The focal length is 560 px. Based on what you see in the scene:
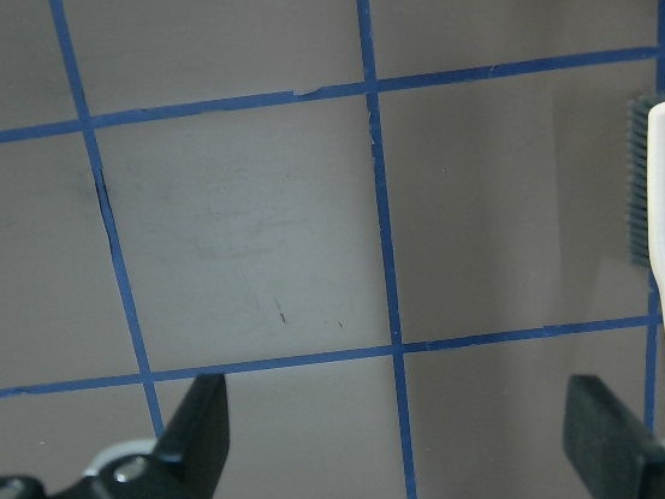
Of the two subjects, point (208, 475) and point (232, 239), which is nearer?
point (208, 475)

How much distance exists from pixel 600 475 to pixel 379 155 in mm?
378

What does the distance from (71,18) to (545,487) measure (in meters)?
0.59

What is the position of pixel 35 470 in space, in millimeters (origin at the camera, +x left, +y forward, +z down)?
(287, 543, 214)

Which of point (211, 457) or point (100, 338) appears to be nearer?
point (211, 457)

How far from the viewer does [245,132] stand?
0.47 meters

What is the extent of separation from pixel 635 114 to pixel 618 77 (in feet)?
0.11

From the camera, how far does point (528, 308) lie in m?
0.49

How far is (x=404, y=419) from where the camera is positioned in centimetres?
51.6

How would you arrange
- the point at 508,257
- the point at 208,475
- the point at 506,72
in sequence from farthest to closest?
the point at 508,257 > the point at 506,72 > the point at 208,475

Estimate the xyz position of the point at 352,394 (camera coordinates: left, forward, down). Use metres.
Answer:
(-0.019, 0.515, 0.135)

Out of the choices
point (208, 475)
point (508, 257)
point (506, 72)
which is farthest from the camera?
point (508, 257)

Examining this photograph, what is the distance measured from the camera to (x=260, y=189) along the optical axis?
1.576 ft

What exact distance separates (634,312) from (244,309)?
1.150 feet

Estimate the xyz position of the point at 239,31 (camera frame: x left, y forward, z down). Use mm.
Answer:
(74, 453, -175)

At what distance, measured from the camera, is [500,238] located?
482mm

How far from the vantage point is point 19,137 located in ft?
1.57

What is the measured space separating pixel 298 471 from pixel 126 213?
288 mm

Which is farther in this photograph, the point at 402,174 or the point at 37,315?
the point at 37,315

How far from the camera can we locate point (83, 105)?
0.47m

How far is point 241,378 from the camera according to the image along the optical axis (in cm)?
51.6

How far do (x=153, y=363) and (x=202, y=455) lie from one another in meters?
0.43

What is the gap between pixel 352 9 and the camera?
0.45 m
